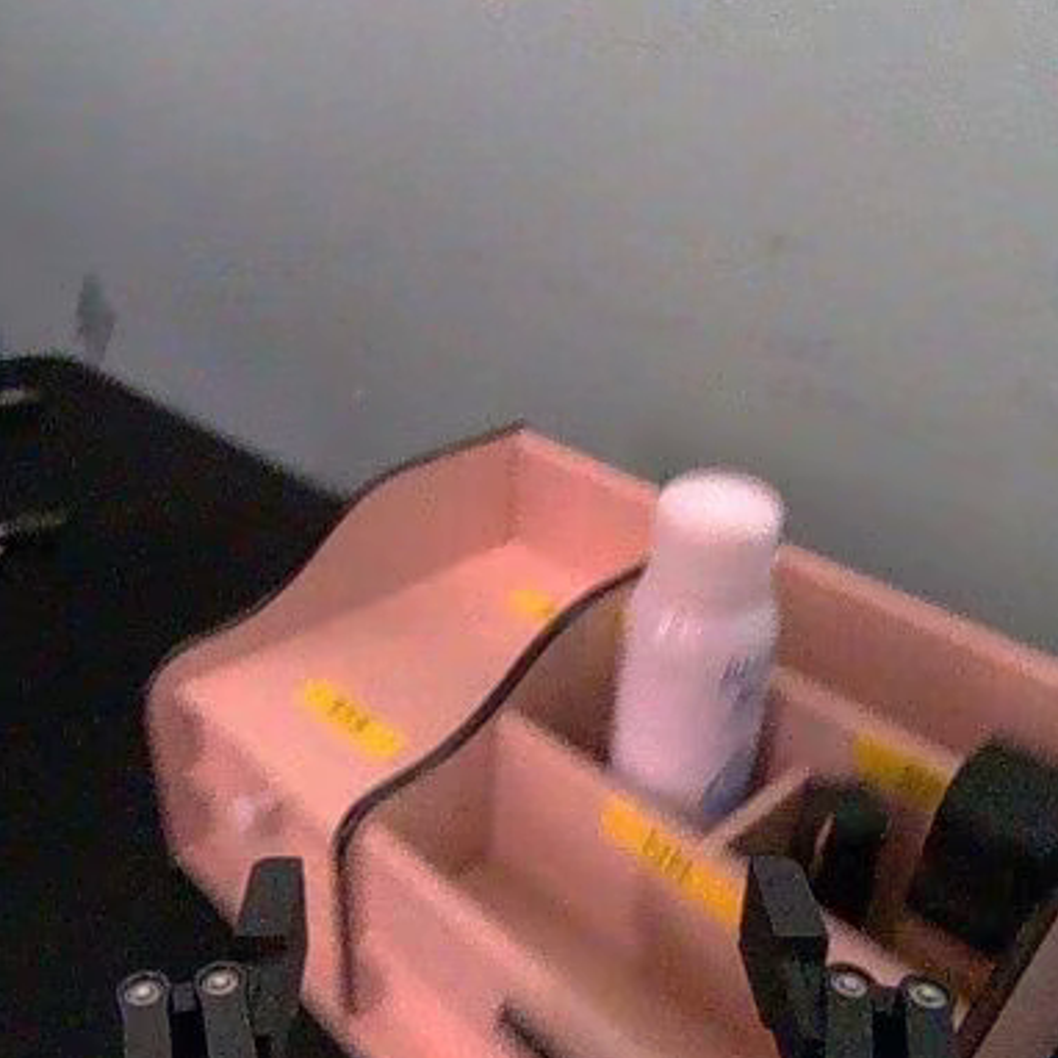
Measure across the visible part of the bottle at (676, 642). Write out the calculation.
True span ≈ 4.3 cm
Opposite edges: (623, 635), (774, 656)
Span in the image = √((774 - 623)² + (656 - 635)²) = 152 px
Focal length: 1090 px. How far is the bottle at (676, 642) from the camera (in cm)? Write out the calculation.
Depth = focal length × true span / span in the image = 1090 × 4.3 / 152 = 30.8 cm
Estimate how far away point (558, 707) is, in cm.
37.9
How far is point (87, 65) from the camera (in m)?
0.773
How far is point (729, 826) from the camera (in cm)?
32.0
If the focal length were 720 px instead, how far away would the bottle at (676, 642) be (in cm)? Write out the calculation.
Depth = focal length × true span / span in the image = 720 × 4.3 / 152 = 20.4 cm
